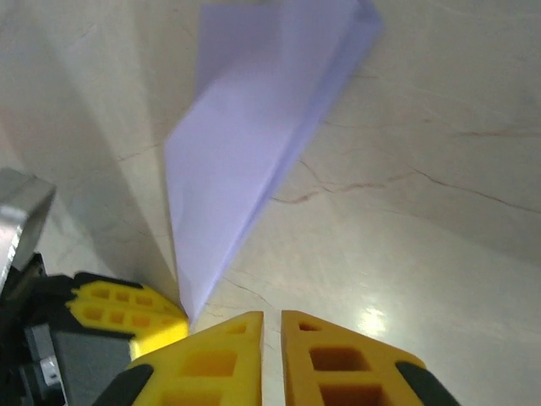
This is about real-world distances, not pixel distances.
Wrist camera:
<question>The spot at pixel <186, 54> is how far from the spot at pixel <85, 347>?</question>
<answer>About 6 inches</answer>
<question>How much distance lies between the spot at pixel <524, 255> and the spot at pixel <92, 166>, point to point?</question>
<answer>About 9 inches</answer>
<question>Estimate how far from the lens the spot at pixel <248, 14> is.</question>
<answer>About 5 inches</answer>
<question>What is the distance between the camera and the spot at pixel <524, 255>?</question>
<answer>About 4 inches</answer>
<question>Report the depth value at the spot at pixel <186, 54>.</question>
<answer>About 6 inches</answer>
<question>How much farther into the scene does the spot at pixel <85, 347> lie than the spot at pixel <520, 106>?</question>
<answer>About 2 inches</answer>
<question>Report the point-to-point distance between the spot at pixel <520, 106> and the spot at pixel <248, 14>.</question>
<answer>About 4 inches</answer>
